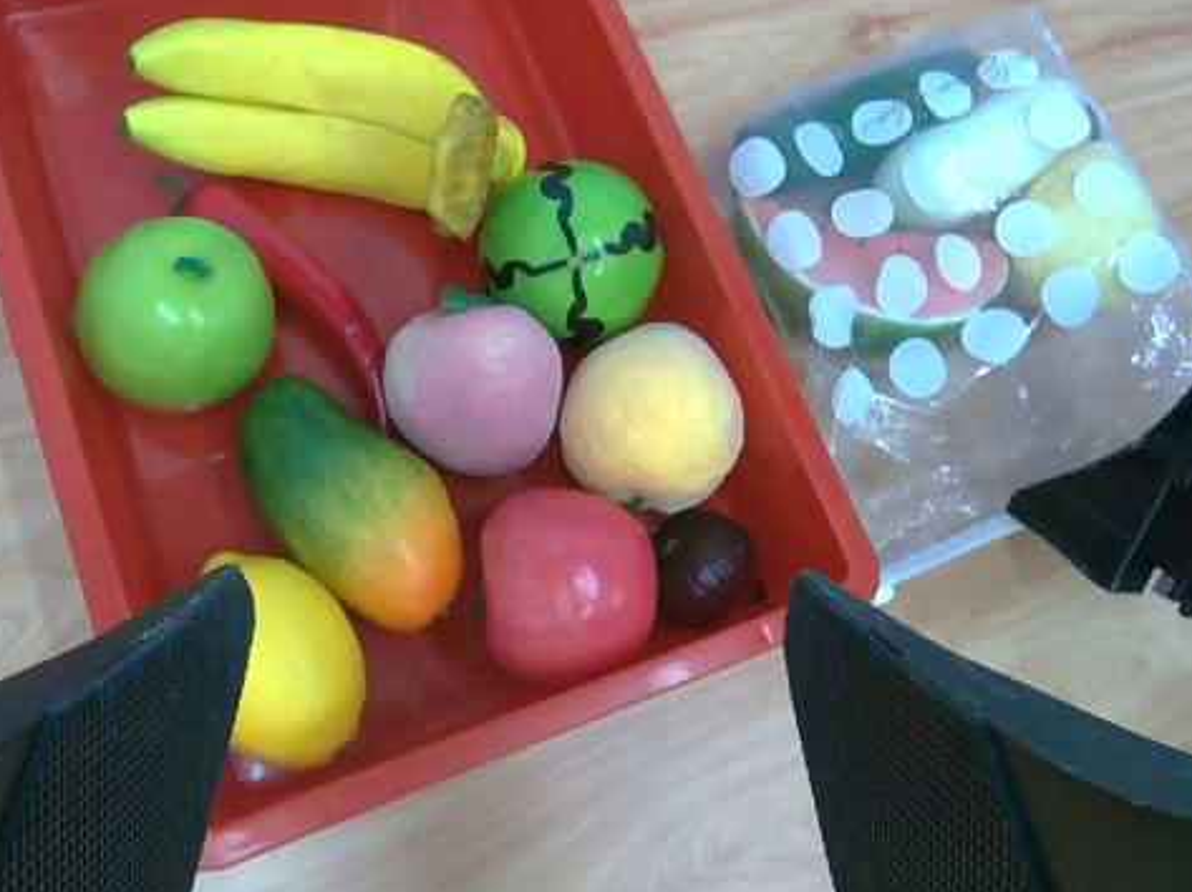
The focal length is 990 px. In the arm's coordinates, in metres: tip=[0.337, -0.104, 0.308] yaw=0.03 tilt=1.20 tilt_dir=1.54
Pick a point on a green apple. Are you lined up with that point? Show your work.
Green apple: at (170, 311)
Spot straight below the gripper: (430, 731)
Gap right in the picture ≈ -0.109 m
Gap up in the picture ≈ 0.153 m
Picture right, in the arm's axes = (cos(yaw), sin(yaw)) = (cos(0.03), sin(0.03)) = (1.000, 0.030)
Picture up, in the arm's axes = (-sin(yaw), cos(yaw)) = (-0.030, 1.000)
Move = gap right × picture right + gap up × picture up = -0.109 × (1.000, 0.030) + 0.153 × (-0.030, 1.000) = (-0.114, 0.150) m
Target = tip + move = (0.337, -0.104) + (-0.114, 0.150) = (0.223, 0.046) m
Distance to move = √((-0.114)² + 0.150²) = 0.188 m
Lined up (within 0.02 m)? 0.188 ≥ 0.02, so no
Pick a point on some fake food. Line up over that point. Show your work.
Fake food: at (971, 149)
Spot straight below the gripper: (430, 731)
Gap right in the picture ≈ 0.258 m
Gap up in the picture ≈ 0.280 m
Picture right, in the arm's axes = (cos(yaw), sin(yaw)) = (cos(0.03), sin(0.03)) = (1.000, 0.030)
Picture up, in the arm's axes = (-sin(yaw), cos(yaw)) = (-0.030, 1.000)
Move = gap right × picture right + gap up × picture up = 0.258 × (1.000, 0.030) + 0.280 × (-0.030, 1.000) = (0.250, 0.288) m
Target = tip + move = (0.337, -0.104) + (0.250, 0.288) = (0.587, 0.184) m
Distance to move = √(0.250² + 0.288²) = 0.381 m
Lined up already (within 0.02 m)? 0.381 ≥ 0.02, so no
